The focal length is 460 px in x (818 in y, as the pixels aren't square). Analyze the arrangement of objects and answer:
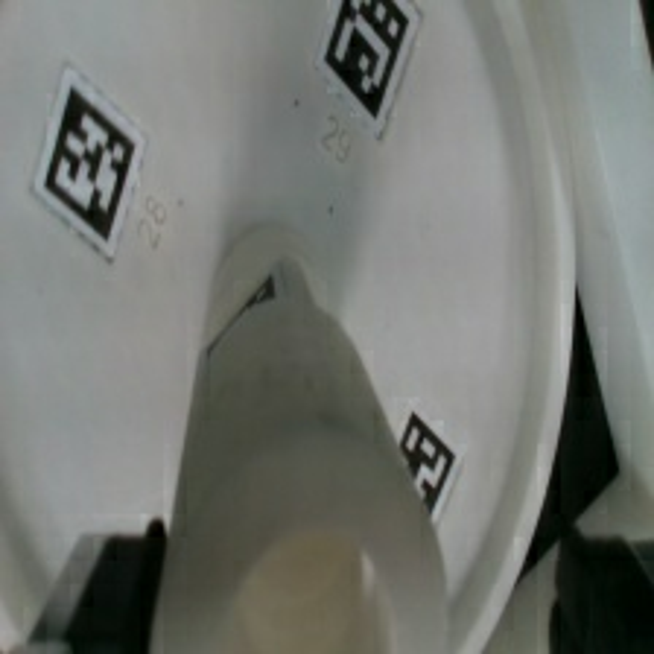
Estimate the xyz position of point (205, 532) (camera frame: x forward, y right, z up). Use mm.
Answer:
(61, -17, -16)

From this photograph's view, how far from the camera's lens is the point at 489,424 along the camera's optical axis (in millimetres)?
173

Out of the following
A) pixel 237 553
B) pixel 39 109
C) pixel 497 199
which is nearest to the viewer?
pixel 237 553

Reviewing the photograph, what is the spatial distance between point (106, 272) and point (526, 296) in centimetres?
14.3

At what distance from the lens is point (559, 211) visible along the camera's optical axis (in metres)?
0.15

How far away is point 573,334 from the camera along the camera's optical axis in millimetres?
177

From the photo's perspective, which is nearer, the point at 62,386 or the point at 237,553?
the point at 237,553

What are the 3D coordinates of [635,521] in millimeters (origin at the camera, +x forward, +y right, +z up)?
(176, 115, -43)

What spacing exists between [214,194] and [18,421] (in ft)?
0.25

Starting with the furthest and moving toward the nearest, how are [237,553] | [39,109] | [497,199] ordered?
1. [497,199]
2. [39,109]
3. [237,553]

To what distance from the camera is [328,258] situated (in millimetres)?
156

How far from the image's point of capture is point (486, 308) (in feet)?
0.55

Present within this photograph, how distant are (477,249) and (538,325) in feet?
0.09

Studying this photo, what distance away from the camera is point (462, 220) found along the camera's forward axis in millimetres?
160

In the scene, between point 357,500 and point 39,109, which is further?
point 39,109

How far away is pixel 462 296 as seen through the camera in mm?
165

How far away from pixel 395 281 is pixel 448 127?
0.111 ft

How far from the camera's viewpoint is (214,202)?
148 millimetres

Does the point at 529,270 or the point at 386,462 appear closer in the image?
the point at 386,462

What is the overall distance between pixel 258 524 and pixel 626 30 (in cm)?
13.4

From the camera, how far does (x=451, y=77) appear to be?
0.15 metres

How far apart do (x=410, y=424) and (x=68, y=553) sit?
12.2 cm

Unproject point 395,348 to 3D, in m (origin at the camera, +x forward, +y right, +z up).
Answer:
(0.164, 0.023, -0.006)
